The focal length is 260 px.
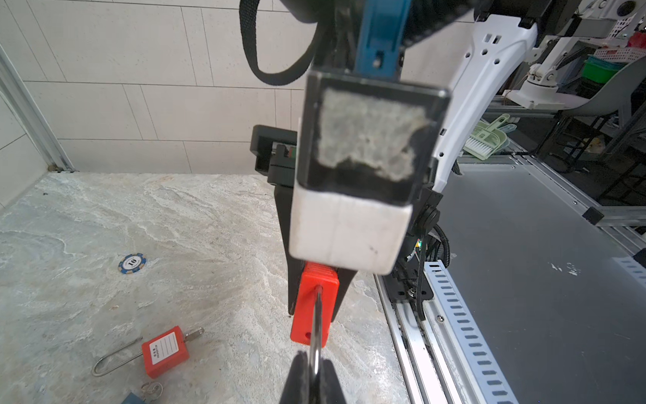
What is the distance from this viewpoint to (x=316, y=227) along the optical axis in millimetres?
64

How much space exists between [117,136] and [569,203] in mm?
1106

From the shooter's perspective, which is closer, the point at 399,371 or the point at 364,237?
the point at 364,237

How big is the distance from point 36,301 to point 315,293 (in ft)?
1.602

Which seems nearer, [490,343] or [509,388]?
[509,388]

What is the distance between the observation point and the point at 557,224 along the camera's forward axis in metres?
0.584

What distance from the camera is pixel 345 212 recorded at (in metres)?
0.061

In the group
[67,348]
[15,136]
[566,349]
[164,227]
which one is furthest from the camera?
[15,136]

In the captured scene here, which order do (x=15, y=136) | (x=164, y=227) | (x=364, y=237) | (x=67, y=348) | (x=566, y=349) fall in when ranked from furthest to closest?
(x=15, y=136) → (x=164, y=227) → (x=566, y=349) → (x=67, y=348) → (x=364, y=237)

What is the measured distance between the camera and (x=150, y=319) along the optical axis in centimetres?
34.3

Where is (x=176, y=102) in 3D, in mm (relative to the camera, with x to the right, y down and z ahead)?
(-344, -215, 590)

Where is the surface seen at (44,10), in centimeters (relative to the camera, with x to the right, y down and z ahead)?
(-51.9, -33.4, 46.5)

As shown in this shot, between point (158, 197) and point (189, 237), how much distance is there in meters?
0.149

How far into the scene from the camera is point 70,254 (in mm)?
411

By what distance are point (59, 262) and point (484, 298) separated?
2.332ft

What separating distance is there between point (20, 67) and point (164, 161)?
0.304 metres

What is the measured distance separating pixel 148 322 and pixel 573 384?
578mm

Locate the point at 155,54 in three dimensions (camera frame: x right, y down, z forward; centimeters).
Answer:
(-35.1, -28.7, 53.1)

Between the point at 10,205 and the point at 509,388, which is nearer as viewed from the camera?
the point at 509,388

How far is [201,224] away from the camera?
0.494 meters

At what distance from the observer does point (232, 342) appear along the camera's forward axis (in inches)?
13.12

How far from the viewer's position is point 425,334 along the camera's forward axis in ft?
1.215

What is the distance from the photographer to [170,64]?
0.546 m
